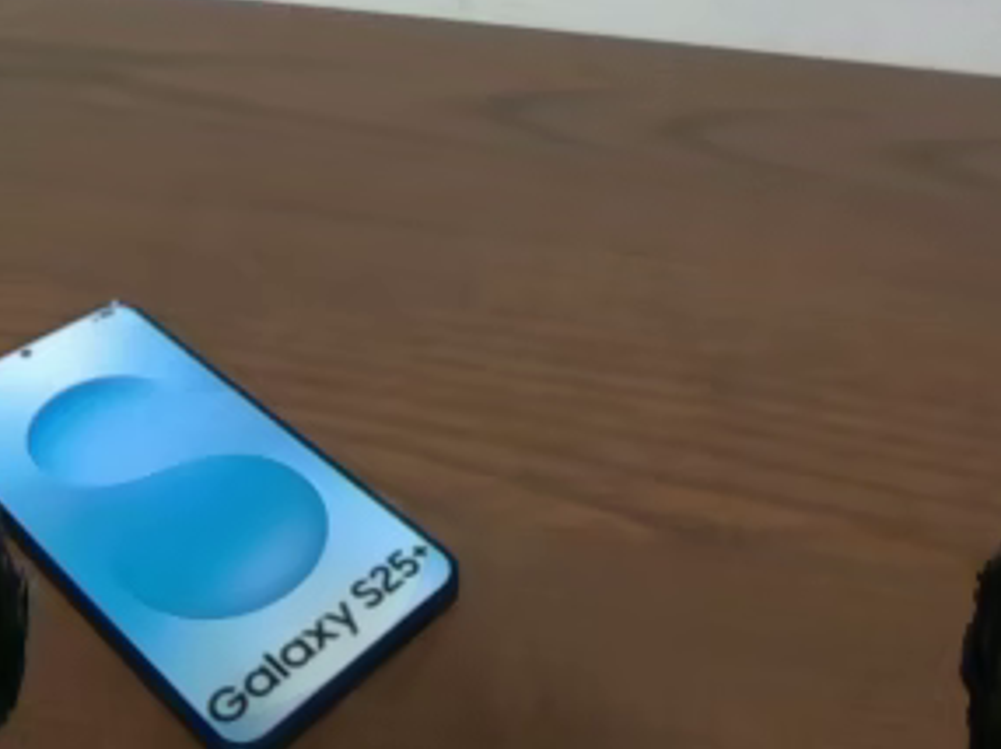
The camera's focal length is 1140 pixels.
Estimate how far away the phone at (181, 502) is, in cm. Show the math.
Real span ≈ 7.4 cm
Endpoints: (76, 601), (273, 417)
Span in pixels = sqrt((273 - 76)^2 + (601 - 417)^2) = 270 px
Depth = focal length * real span / span in pixels = 1140 * 7.4 / 270 = 31.2 cm
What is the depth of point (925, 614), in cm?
30.1
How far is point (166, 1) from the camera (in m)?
0.607
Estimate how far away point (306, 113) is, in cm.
51.4
